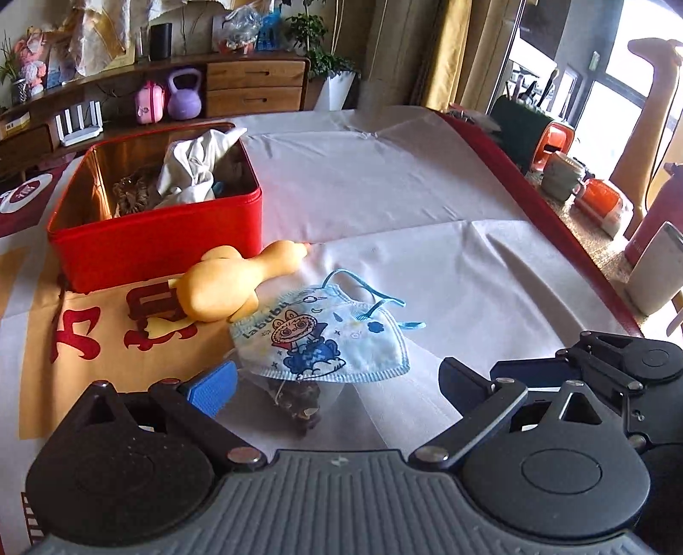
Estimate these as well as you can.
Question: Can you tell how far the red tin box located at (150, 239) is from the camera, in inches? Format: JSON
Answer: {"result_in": 8.0}

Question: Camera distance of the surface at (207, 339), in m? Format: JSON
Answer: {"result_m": 0.202}

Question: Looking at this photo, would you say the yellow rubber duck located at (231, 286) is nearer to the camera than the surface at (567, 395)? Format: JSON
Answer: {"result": false}

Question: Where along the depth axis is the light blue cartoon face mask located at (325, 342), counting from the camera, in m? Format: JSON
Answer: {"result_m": 0.170}

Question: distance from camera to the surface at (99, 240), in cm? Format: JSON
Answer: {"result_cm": 18.2}

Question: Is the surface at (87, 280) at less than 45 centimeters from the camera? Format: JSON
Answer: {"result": true}

